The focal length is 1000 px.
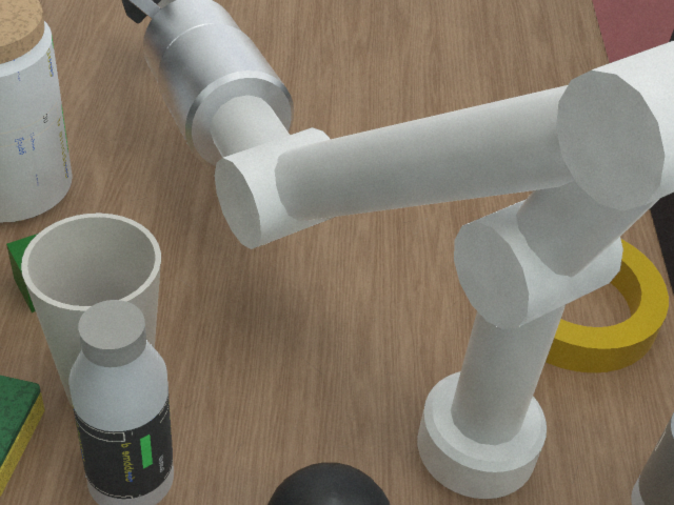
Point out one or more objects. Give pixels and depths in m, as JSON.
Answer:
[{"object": "bottle", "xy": [121, 407], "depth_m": 0.469}]

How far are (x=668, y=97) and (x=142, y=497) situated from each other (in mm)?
337

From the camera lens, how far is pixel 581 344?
61.0 centimetres

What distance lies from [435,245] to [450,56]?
237mm

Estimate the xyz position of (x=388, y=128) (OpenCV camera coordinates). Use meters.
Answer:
(0.024, -0.059, 0.472)

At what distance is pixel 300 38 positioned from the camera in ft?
2.84

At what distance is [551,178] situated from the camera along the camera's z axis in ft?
1.30

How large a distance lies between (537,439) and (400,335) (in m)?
0.12

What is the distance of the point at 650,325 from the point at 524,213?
0.761ft

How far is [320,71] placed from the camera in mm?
832

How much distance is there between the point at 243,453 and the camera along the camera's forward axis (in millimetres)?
564

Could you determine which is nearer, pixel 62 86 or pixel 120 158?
pixel 120 158

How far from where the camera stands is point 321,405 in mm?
592

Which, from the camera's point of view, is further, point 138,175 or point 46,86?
point 138,175

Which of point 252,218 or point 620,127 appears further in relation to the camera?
point 252,218

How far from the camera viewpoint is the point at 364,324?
64.0 centimetres

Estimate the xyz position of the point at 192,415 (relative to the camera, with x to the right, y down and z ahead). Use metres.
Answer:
(-0.084, 0.095, 0.580)

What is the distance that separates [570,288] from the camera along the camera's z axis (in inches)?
17.57
